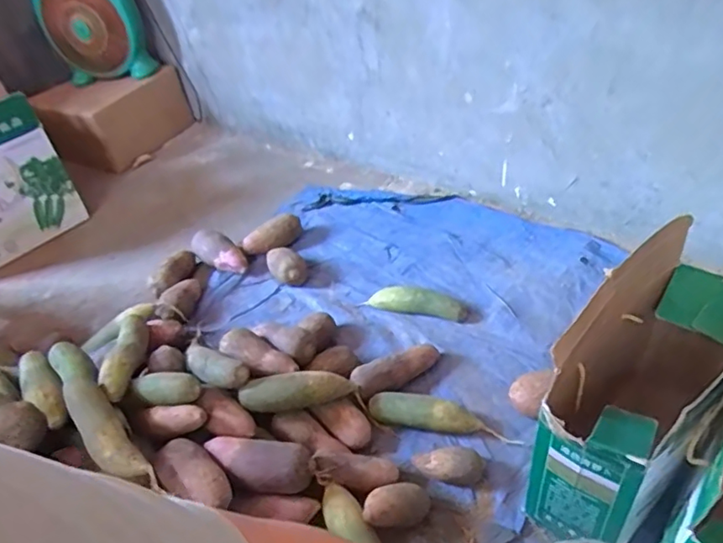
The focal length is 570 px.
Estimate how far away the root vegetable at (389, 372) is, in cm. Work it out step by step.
Endpoints: (352, 382), (440, 353)
True size ~ 17.3 cm
Apparent size = sqrt((440 - 352)**2 + (382 - 353)**2) = 93 px
Distance from the camera = focal length * true size / apparent size = 570 * 17.3 / 93 = 106.0 cm
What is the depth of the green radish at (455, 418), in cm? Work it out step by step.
Endpoints: (373, 418), (523, 442)
True size ~ 26.5 cm
Apparent size = sqrt((523 - 373)**2 + (442 - 418)**2) = 152 px
Distance from the camera = focal length * true size / apparent size = 570 * 26.5 / 152 = 99.4 cm
